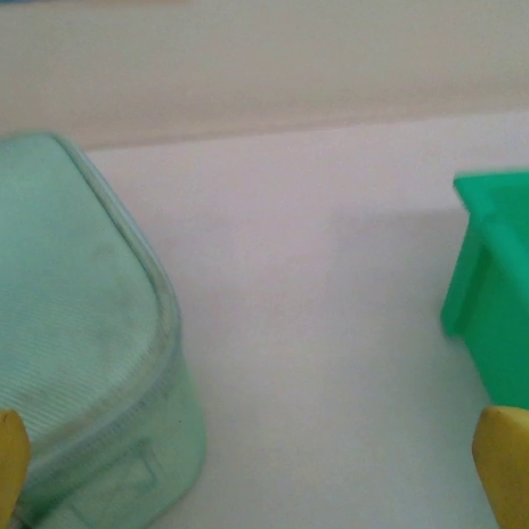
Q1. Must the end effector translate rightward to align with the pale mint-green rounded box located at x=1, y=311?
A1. no

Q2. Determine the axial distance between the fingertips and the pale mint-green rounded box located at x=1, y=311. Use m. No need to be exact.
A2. about 0.07 m

